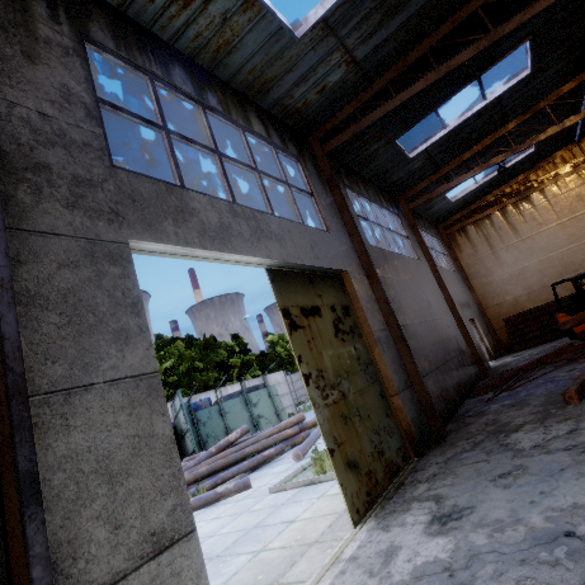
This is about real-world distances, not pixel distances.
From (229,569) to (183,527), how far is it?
3.62 m

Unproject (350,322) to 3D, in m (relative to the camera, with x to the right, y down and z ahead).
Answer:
(1.20, 0.59, 8.45)

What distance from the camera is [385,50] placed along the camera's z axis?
8790 millimetres

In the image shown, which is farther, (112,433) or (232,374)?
(232,374)

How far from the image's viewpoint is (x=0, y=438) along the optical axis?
8.51ft

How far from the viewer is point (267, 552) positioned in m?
6.47

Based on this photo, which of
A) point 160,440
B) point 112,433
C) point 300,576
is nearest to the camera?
point 112,433

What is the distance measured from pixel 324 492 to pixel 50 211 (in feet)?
24.3

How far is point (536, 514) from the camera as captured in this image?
4.45 metres

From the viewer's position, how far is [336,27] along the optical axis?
7.64 meters

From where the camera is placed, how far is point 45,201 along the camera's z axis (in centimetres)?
350

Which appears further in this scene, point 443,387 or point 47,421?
point 443,387

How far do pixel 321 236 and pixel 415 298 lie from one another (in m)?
5.45

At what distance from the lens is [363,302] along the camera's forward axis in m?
8.89

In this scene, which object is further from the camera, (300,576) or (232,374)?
(232,374)

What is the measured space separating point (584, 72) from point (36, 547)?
18999 millimetres

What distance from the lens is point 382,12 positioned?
7.76 metres

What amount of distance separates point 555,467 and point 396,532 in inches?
85.6

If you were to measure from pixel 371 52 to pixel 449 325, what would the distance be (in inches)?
393

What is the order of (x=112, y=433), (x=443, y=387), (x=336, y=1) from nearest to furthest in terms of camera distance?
(x=112, y=433)
(x=336, y=1)
(x=443, y=387)

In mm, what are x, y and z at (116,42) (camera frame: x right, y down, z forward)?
(-2437, -3463, 5268)

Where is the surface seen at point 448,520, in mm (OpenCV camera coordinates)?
(1816, 2627, 5038)

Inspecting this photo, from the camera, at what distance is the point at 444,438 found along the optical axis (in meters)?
8.62
